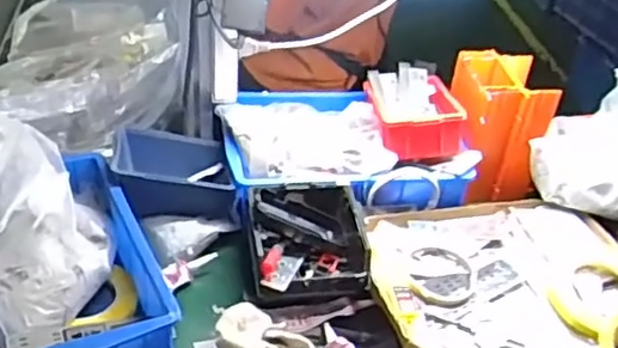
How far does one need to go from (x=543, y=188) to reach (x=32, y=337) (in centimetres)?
60.9

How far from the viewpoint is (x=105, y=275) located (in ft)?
2.365

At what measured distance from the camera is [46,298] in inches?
26.44

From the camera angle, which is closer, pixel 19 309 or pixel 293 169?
pixel 19 309

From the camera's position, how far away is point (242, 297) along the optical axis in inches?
30.33

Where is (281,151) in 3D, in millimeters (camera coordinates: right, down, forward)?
(-32, -25, 840)

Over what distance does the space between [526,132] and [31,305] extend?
0.588 metres

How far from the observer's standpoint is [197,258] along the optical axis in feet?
2.603

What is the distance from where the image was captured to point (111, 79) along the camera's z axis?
88.8 centimetres

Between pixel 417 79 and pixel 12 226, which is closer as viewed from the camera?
pixel 12 226

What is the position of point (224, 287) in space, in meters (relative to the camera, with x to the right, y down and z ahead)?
(-0.094, 0.126, 0.784)

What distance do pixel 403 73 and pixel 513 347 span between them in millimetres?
399

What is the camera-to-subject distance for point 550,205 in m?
0.890

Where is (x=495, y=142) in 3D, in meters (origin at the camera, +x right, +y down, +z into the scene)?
(0.231, -0.037, 0.896)

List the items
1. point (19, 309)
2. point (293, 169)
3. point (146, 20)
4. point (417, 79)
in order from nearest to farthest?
point (19, 309) < point (293, 169) < point (417, 79) < point (146, 20)

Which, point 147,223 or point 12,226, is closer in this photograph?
point 12,226

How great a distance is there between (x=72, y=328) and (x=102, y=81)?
1.100 ft

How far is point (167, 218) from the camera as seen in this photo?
0.831 m

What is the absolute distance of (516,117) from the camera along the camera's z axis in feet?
2.836

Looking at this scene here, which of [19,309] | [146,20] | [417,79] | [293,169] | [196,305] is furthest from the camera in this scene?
[146,20]

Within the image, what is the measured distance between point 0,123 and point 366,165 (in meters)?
0.402

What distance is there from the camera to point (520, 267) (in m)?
0.793

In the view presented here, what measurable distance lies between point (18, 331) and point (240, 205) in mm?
274
